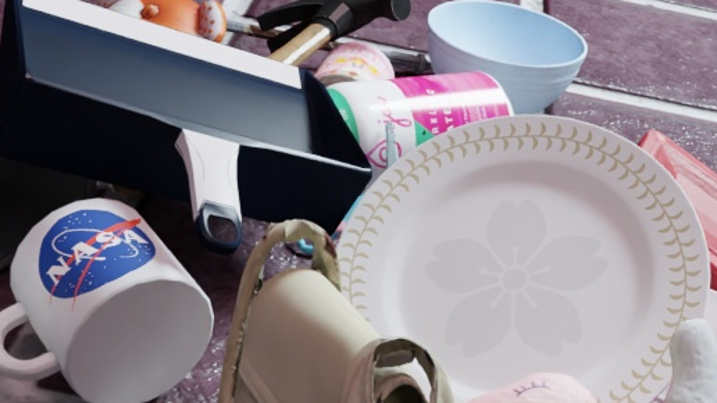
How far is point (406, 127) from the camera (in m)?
0.980
